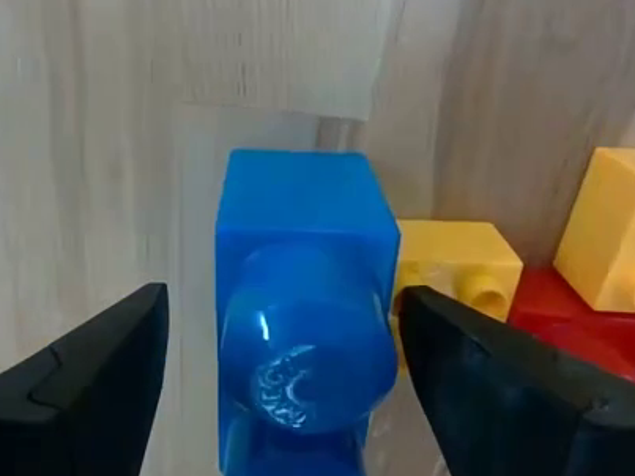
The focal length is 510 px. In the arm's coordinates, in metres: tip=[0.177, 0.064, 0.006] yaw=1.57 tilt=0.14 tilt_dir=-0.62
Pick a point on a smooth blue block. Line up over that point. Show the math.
Smooth blue block: at (308, 237)
Where the gripper would land: (293, 309)
Error right in the image ≈ 0.002 m
Error up in the image ≈ 0.024 m
Image right, in the arm's axes = (cos(yaw), sin(yaw)) = (cos(1.57), sin(1.57)) = (0.001, 1.000)
Image up, in the arm's axes = (-sin(yaw), cos(yaw)) = (-1.000, 0.001)
Move = error right * image right + error up * image up = 0.002 * (0.001, 1.000) + 0.024 * (-1.000, 0.001) = (-0.024, 0.002) m
Goal = tip + move = (0.177, 0.064) + (-0.024, 0.002) = (0.153, 0.066) m
Distance to move = sqrt((-0.024)^2 + 0.002^2) = 0.024 m
Lined up already (within 0.02 m)? 0.024 >= 0.02, so no
